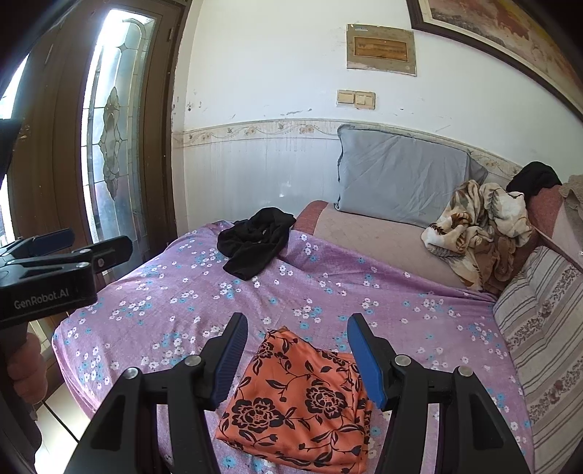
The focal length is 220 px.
Along the viewing direction, how far away is the crumpled black garment located at (254, 244)?

about 80.1 centimetres

I want to know how far the orange black-flowered cloth located at (302, 401) is from the camera.

about 31.4 centimetres

Taking the purple flowered bed sheet located at (400, 299) as the closer one, how much farther is the point at (195, 133)?

about 43.1 centimetres

Depth of the point at (205, 182) from the viewer?

about 119.6 centimetres

What depth would a depth sensor at the camera report for the point at (396, 107)?

about 74.1 centimetres

